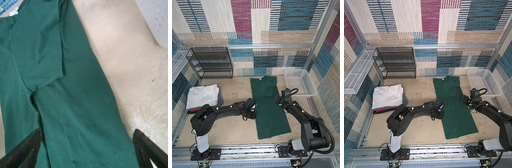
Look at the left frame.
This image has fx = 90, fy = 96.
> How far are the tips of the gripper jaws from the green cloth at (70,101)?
About 10.1 centimeters.
